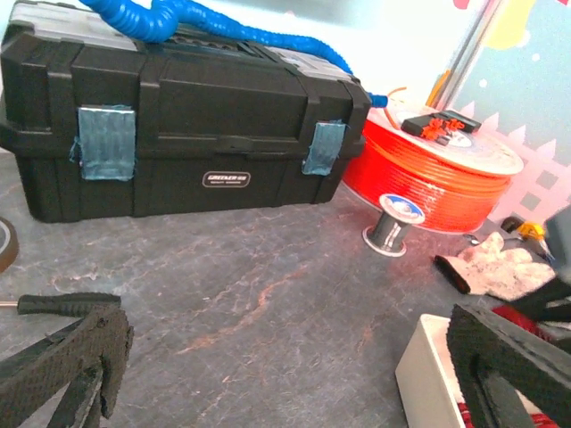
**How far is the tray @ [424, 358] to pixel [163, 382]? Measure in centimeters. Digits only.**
20.7

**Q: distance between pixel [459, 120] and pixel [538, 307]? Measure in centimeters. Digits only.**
50.2

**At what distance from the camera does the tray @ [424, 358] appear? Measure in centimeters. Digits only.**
27.8

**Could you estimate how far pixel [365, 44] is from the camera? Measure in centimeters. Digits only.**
65.0

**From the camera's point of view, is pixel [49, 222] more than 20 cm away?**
Yes.

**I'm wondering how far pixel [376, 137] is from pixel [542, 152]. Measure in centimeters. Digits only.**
36.2

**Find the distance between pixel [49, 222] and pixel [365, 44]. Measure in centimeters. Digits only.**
59.0

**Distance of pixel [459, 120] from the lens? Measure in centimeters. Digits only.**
66.5

